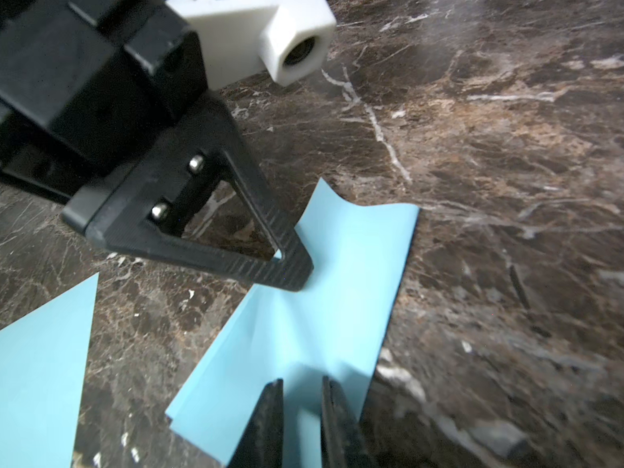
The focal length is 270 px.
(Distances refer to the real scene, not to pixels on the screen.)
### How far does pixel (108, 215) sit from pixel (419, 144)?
About 159 millimetres

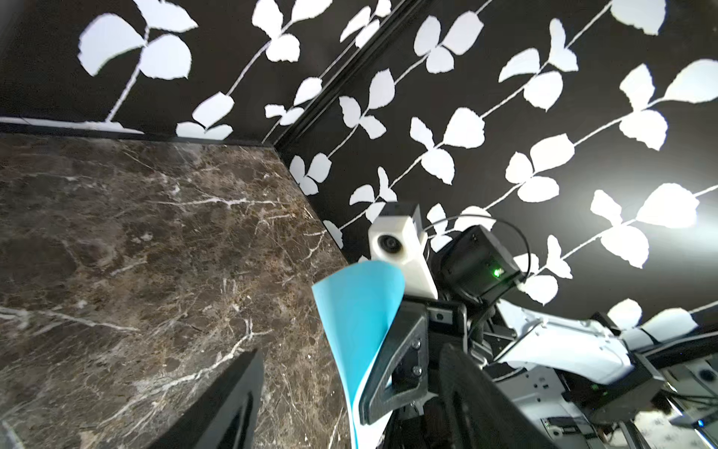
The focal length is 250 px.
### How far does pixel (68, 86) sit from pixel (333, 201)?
About 617 millimetres

